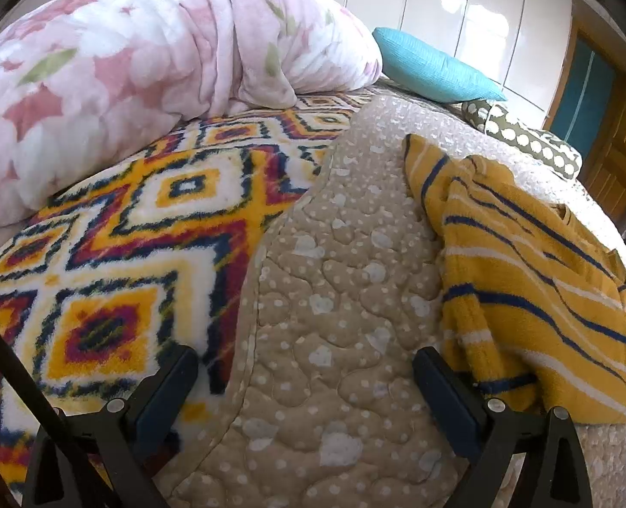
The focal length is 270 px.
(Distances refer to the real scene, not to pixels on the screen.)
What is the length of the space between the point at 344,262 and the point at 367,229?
0.035 metres

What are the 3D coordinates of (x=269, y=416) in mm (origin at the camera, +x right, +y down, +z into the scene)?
(-15, 55, 77)

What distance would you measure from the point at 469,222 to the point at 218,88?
0.306m

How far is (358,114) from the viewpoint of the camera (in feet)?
1.224

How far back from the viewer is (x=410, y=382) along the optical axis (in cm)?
9.5

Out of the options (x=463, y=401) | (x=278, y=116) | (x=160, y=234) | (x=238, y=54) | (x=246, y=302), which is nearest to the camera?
(x=463, y=401)

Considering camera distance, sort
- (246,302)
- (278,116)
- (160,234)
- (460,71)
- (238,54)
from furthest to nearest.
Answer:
(460,71) > (278,116) > (238,54) > (160,234) > (246,302)

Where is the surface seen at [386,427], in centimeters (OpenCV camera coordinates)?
(2.8, 6.3, 7.9)

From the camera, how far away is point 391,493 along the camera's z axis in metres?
0.059

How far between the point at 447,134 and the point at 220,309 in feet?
1.494

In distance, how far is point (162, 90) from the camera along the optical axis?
0.654 feet

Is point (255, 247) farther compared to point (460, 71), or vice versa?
point (460, 71)

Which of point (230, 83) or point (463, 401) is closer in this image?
point (463, 401)

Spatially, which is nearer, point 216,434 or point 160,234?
point 216,434

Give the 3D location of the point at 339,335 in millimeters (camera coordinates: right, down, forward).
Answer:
(11, 34, 107)

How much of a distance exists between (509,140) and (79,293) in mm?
853

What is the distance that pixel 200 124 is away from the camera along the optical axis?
0.290 metres

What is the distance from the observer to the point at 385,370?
98mm

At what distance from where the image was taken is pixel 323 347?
0.332 ft

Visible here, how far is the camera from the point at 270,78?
0.277m

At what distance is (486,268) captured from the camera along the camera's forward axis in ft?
0.326

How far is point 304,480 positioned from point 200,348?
0.068 meters

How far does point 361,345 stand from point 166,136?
0.303 metres
